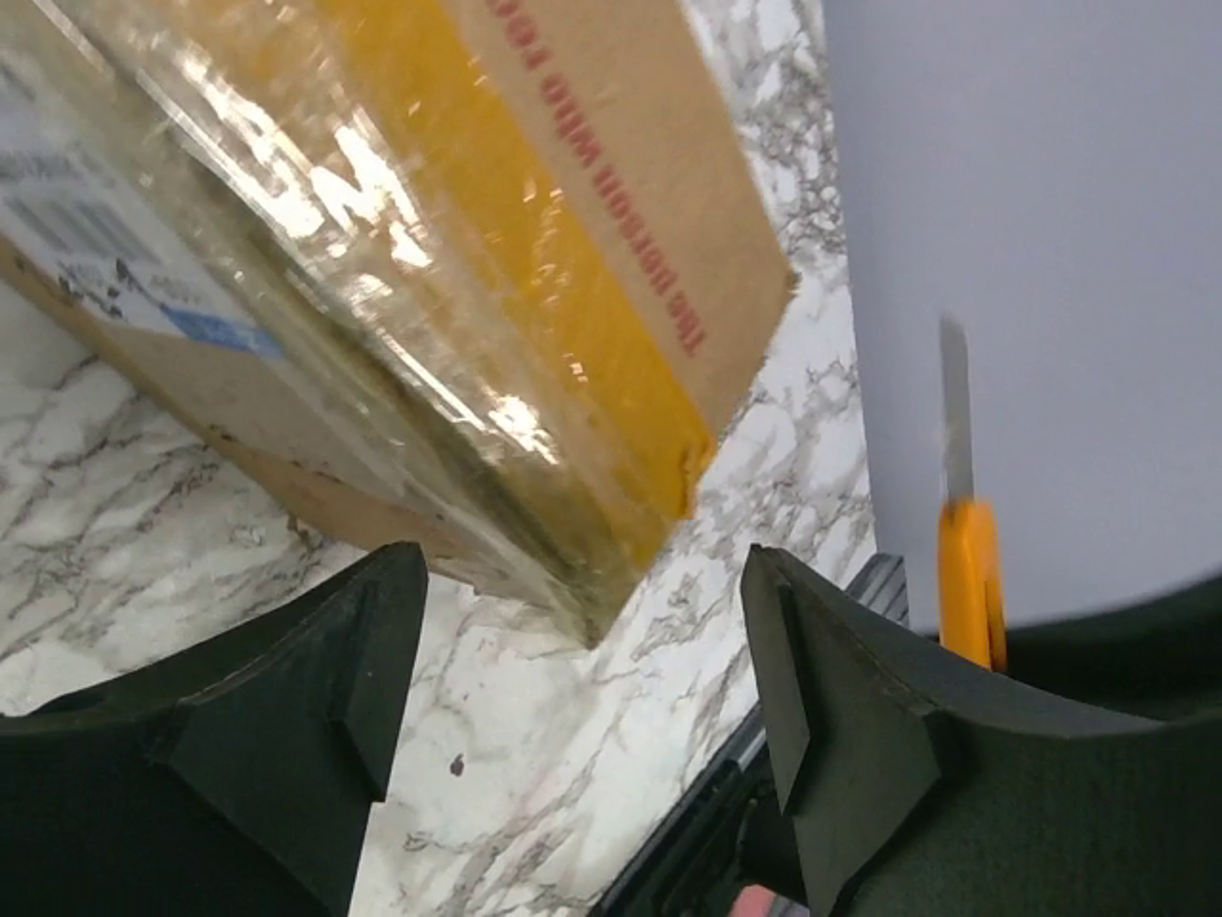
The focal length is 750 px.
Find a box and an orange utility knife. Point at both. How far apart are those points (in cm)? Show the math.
Box: pixel (440, 256), depth ≈ 13.1 cm
Orange utility knife: pixel (969, 558), depth ≈ 20.4 cm
Offset across the image ≈ 14.1 cm
Depth offset = 20.4 - 13.1 = 7.3 cm
Distance = √(offset across the image² + depth offset²) = √(14.1² + 7.3²) = 15.9 cm
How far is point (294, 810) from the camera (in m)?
0.089
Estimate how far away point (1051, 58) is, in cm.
48.3
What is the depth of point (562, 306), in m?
0.154
